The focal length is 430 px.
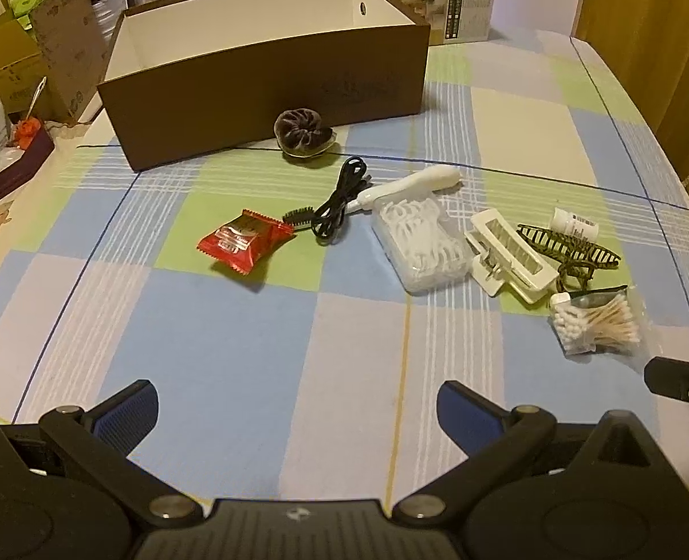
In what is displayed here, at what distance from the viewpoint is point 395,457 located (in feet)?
0.845

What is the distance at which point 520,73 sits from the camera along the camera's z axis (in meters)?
0.551

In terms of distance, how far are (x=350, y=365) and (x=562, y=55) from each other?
2.191 ft

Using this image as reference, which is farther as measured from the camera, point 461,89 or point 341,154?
point 461,89

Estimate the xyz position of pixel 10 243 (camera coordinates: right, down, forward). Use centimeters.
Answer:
(-71.0, -8.0, 71.0)

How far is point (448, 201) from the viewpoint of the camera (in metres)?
0.391

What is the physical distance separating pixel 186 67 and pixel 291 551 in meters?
0.398

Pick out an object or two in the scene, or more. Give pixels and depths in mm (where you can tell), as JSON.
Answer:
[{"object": "black cable", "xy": [338, 198]}, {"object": "brown box", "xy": [271, 82], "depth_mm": 386}, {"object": "dark scrunchie", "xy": [302, 133], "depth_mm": 400}, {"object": "red snack packet", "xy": [243, 239], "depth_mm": 321}, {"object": "checked counter", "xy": [220, 339], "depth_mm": 304}]

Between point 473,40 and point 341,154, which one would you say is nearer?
point 341,154

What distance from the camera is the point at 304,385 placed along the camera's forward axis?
0.940ft

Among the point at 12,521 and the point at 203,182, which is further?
the point at 203,182

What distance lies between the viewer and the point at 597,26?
0.623 meters

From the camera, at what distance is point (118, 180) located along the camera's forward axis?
0.412 metres

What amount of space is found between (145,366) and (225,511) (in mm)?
266

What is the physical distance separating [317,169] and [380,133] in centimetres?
9.1

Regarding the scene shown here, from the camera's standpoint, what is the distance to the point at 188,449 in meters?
0.255

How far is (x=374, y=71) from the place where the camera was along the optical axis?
1.346 feet

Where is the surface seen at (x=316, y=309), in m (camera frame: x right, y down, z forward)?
(-0.021, 0.022, 0.323)
